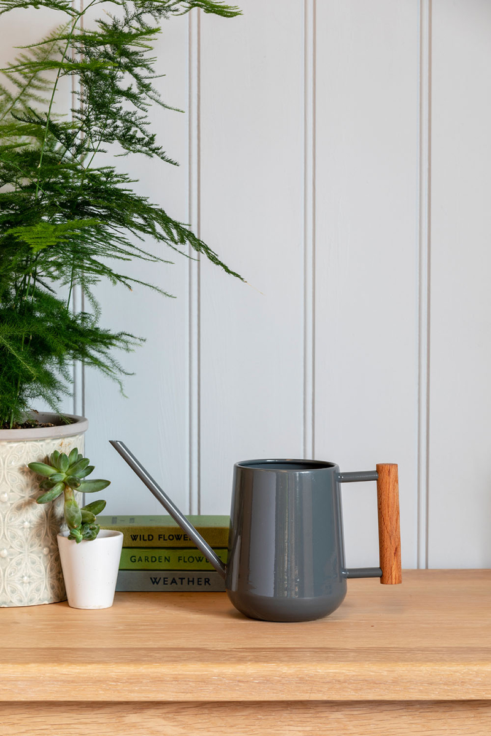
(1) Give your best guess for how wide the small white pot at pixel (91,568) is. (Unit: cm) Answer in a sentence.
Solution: My estimate is 5.4cm.
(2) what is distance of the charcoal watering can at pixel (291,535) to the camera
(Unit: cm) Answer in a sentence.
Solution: I'd estimate 91.2cm.
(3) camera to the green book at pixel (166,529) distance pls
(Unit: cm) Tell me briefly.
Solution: About 101.9cm from the camera.
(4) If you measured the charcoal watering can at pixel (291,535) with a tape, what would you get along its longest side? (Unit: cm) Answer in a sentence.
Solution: It measures roughly 28.1cm.
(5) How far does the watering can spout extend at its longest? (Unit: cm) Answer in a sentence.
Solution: It's about 16.8cm long.
